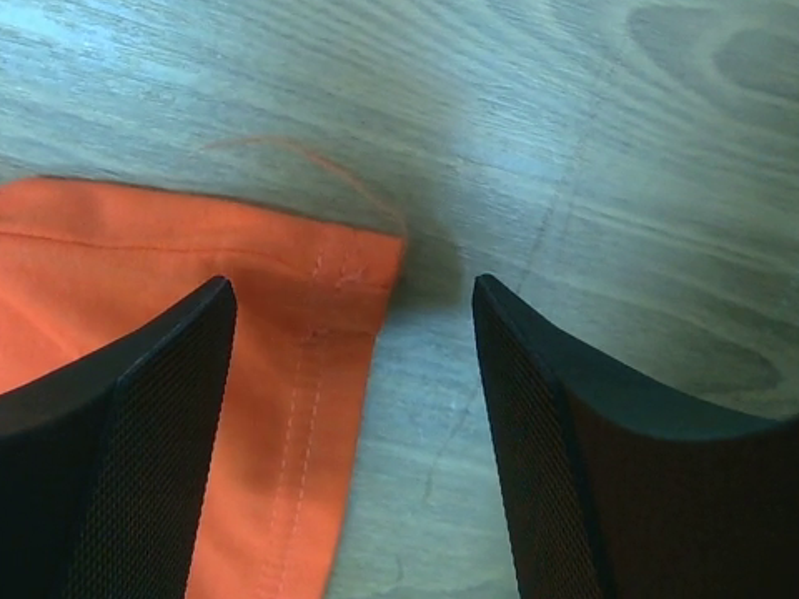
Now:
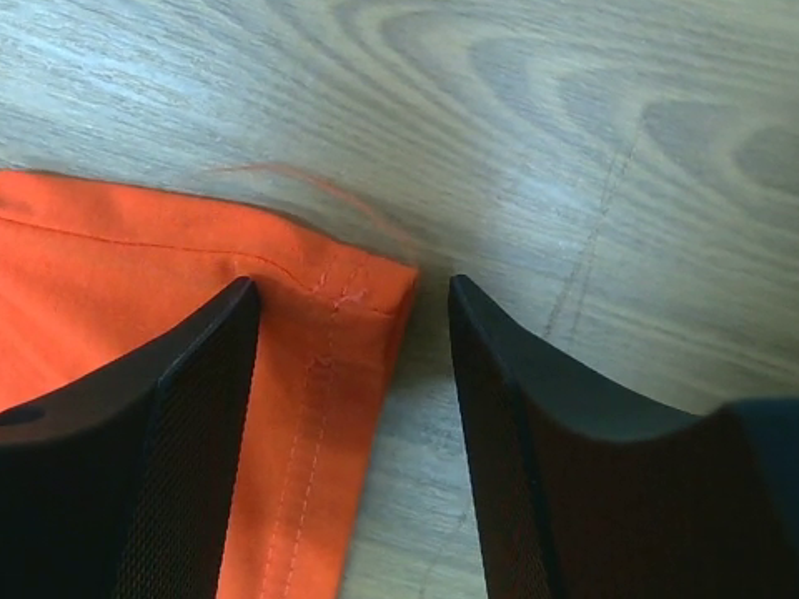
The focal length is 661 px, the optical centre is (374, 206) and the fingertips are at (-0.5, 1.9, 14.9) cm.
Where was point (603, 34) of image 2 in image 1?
out of view
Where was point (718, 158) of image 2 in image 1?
[699, 61]
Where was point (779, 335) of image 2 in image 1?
[755, 228]
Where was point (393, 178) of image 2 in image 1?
[391, 90]
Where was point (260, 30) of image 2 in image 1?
out of view
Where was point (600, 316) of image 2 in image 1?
[589, 217]
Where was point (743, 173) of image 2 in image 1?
[723, 75]
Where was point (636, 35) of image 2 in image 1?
out of view
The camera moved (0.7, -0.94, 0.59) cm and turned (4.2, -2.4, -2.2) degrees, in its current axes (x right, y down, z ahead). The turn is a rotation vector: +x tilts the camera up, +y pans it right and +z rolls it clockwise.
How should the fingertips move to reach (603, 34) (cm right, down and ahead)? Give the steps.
Same point in image 1: out of view, so can't triangulate
Depth by eye ~ 14.5 cm
Right of the camera = (x - centre x) * depth / focal length = (603 - 374) * 14.5 / 661 = 5.0 cm
Down from the camera = (y - centre y) * depth / focal length = (34 - 206) * 14.5 / 661 = -3.8 cm
From the fingertips = (right, down, depth) - fingertips = (5.0, -3.8, 14.5) - (-0.5, 1.9, 14.9) = (5.5, -5.7, -0.4) cm
Between the fingers? no
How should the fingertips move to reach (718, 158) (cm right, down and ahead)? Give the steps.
Same point in image 1: (699, 61)
Lens distortion: small
With the camera's turn undone = (699, 61) rotated by (-4.2, 2.4, 2.2) degrees = (734, 122)
Shift in y = 122 - 158 = -36 px
Pixels from centre = 122 - 206 = -84 px
Depth = (focal length * move down - pixels from centre * move ahead) / shift = (661 * (-0.94) - (-84) * 0.59) / (-36) = (-621.34 - (-49.56)) / (-36) = -571.78 / (-36) = 15.9 cm
Right of the camera = (x - centre x) * depth / focal length = (718 - 374) * 15.9 / 661 = 8.3 cm
Down from the camera = (y - centre y) * depth / focal length = (158 - 206) * 15.9 / 661 = -1.2 cm
From the fingertips = (right, down, depth) - fingertips = (8.3, -1.2, 15.9) - (-0.5, 1.9, 14.9) = (8.8, -3.1, 1.0) cm
Between the fingers? no
